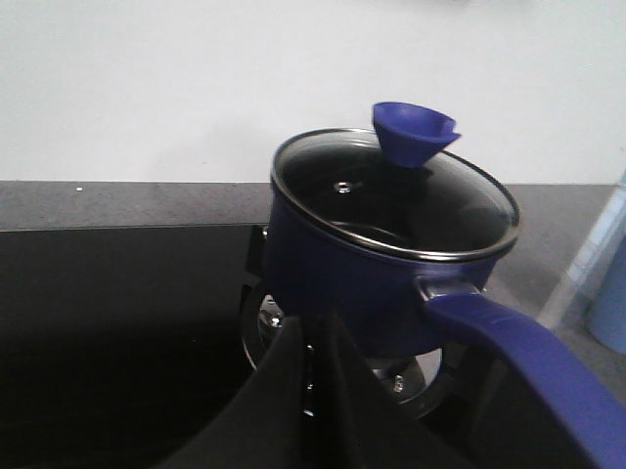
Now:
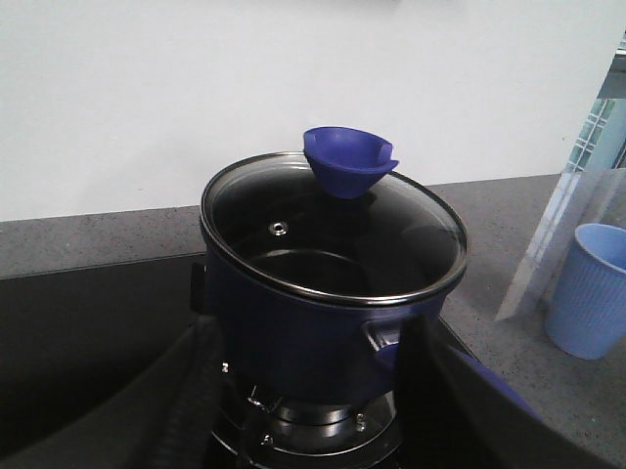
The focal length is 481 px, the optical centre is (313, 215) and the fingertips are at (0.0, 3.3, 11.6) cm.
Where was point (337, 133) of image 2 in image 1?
[403, 107]
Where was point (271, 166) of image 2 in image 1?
[336, 141]
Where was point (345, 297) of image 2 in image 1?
[400, 249]
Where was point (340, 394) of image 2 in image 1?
[388, 343]
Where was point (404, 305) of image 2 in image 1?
[454, 263]
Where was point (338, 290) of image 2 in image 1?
[394, 243]
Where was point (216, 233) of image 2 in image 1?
[286, 189]
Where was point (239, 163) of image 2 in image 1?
[307, 134]
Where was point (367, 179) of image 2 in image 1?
[429, 147]
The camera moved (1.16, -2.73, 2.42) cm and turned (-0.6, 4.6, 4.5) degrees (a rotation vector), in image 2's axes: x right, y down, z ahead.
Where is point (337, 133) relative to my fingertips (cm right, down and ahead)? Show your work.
In image 1: (403, 107)
Lens distortion: small
Corrected for the turn = (403, 107) rotated by (0.6, -4.6, -4.5) degrees = (355, 98)
Shift in y = 98 − 133 = -35 px
Pixels from centre = 98 − 215 = -117 px
Depth = (focal length × move down − pixels from centre × move ahead) ÷ shift = (481 × (-2.73) − (-117) × 2.42) ÷ (-35) = (-1313.13 − (-283.14)) ÷ (-35) = -1029.99 ÷ (-35) = 29.4 cm
Right of the camera = (x − centre x) × depth ÷ focal length = (337 − 313) × 29.4 ÷ 481 = 1.5 cm
Down from the camera = (y − centre y) × depth ÷ focal length = (133 − 215) × 29.4 ÷ 481 = -5.0 cm
Offset = (right, down, depth) − fingertips = (1.5, -5.0, 29.4) − (0.0, 3.3, 11.6) = (1.5, -8.3, 17.8) cm
Between the fingers? no
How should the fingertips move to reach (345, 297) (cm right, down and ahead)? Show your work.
In image 1: (400, 249)
Lens distortion: small
Corrected for the turn = (400, 249) rotated by (0.6, -4.6, -4.5) degrees = (363, 238)
Shift in y = 238 − 297 = -59 px
Pixels from centre = 238 − 215 = 23 px
Depth = (focal length × move down − pixels from centre × move ahead) ÷ shift = (481 × (-2.73) − 23 × 2.42) ÷ (-59) = (-1313.13 − 55.66) ÷ (-59) = -1368.79 ÷ (-59) = 23.2 cm
Right of the camera = (x − centre x) × depth ÷ focal length = (345 − 313) × 23.2 ÷ 481 = 1.5 cm
Down from the camera = (y − centre y) × depth ÷ focal length = (297 − 215) × 23.2 ÷ 481 = 4.0 cm
Offset = (right, down, depth) − fingertips = (1.5, 4.0, 23.2) − (0.0, 3.3, 11.6) = (1.5, 0.7, 11.6) cm
Between the fingers? no
